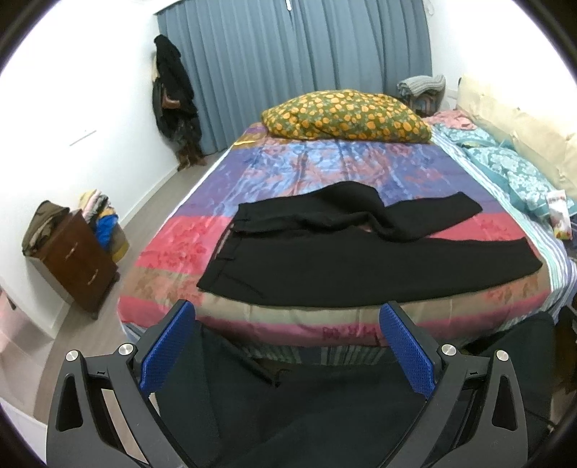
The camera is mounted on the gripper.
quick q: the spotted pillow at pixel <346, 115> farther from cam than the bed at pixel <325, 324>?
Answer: Yes.
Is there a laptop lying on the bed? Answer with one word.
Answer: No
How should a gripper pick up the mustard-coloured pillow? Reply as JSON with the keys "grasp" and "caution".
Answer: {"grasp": "pinch a corner or edge firmly and lift", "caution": "it is soft and will sag, so lift it slowly"}
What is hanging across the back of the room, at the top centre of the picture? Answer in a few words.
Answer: Grey-blue curtains
